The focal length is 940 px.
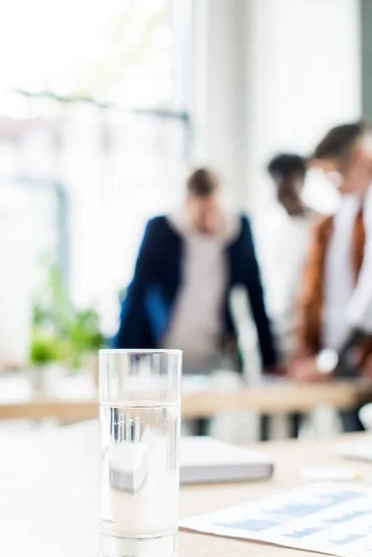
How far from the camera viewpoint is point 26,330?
3.04 meters

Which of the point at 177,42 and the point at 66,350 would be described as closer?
the point at 66,350

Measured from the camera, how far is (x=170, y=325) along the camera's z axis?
3185 millimetres

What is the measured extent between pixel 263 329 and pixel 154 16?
231 centimetres

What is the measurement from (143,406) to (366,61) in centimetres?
421

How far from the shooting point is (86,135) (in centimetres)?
488

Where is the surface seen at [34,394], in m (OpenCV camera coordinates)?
(-0.46, 0.35, 2.84)

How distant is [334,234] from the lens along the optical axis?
318 cm

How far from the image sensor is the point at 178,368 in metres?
0.76

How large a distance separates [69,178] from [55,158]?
15 cm

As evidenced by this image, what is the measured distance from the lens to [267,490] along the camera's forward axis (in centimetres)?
108

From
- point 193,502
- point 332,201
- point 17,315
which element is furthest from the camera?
point 332,201

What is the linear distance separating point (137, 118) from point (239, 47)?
730mm

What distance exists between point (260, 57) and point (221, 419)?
8.35 feet

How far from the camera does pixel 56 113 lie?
479 cm

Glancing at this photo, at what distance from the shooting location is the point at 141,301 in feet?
10.5

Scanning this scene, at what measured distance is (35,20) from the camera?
4.63m

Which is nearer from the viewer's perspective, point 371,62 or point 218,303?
point 218,303

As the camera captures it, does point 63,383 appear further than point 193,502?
Yes

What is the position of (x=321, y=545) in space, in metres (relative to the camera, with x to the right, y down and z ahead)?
(0.12, 0.23, 0.80)

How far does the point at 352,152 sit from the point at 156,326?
88cm

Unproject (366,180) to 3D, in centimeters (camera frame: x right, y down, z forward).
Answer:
(57, -31, 296)

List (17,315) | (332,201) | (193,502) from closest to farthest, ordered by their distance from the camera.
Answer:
(193,502) < (17,315) < (332,201)
